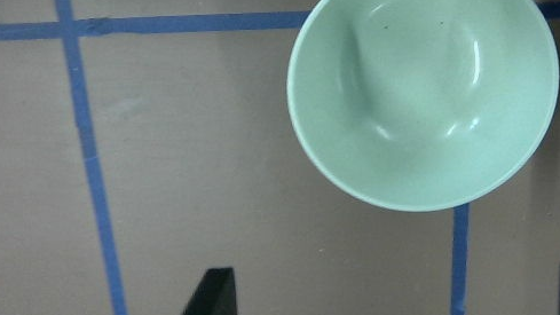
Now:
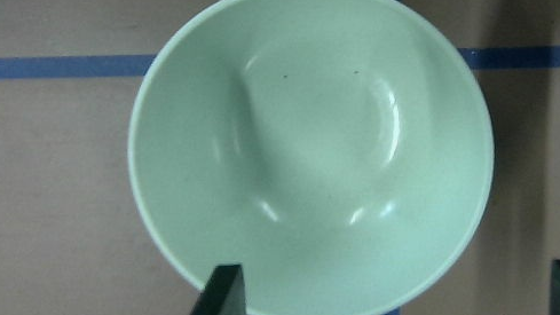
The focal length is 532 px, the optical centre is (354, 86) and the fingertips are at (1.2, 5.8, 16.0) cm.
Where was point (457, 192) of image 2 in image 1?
[526, 112]
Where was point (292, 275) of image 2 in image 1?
[395, 176]
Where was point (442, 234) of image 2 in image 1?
[514, 143]
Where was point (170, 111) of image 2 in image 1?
[313, 55]
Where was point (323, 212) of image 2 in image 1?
[414, 132]
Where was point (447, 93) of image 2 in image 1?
[520, 35]
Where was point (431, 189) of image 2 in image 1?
[503, 111]
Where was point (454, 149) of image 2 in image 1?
[524, 79]
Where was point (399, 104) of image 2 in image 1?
[477, 47]
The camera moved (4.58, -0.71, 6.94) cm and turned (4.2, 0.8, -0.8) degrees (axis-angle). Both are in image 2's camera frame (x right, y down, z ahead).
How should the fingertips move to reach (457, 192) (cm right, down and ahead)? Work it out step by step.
Match in image 1: (526, 112)
Lens distortion: small
With the camera's turn undone = (526, 112) rotated by (-4.2, -0.8, 0.8) degrees = (518, 153)
Disparity in x = 518 − 457 = 61 px
Pixels from centre = 518 − 354 = 164 px
Depth = (focal length × move right − pixels from centre × move ahead) ÷ disparity = (532 × 4.58 − 164 × 6.94) ÷ 61 = (2436.56 − 1138.16) ÷ 61 = 1298.4 ÷ 61 = 21.3 cm
Right of the camera = (x − centre x) × depth ÷ focal length = (457 − 354) × 21.3 ÷ 532 = 4.1 cm
Down from the camera = (y − centre y) × depth ÷ focal length = (192 − 86) × 21.3 ÷ 532 = 4.2 cm
Offset = (right, down, depth) − fingertips = (4.1, 4.2, 21.3) − (1.2, 5.8, 16.0) = (2.9, -1.6, 5.3) cm
Would the fingertips close on that exact spot? no
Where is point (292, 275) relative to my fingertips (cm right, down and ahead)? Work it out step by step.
Match in image 1: (395, 176)
Lens distortion: small
With the camera's turn undone = (395, 176) rotated by (-4.2, -0.8, 0.8) degrees = (387, 217)
Disparity in x = 387 − 292 = 95 px
Pixels from centre = 387 − 354 = 33 px
Depth = (focal length × move right − pixels from centre × move ahead) ÷ disparity = (532 × 4.58 − 33 × 6.94) ÷ 95 = (2436.56 − 229.02) ÷ 95 = 2207.54 ÷ 95 = 23.2 cm
Right of the camera = (x − centre x) × depth ÷ focal length = (292 − 354) × 23.2 ÷ 532 = -2.7 cm
Down from the camera = (y − centre y) × depth ÷ focal length = (275 − 86) × 23.2 ÷ 532 = 8.2 cm
Offset = (right, down, depth) − fingertips = (-2.7, 8.2, 23.2) − (1.2, 5.8, 16.0) = (-3.9, 2.4, 7.2) cm
Would the fingertips close on that exact spot? no
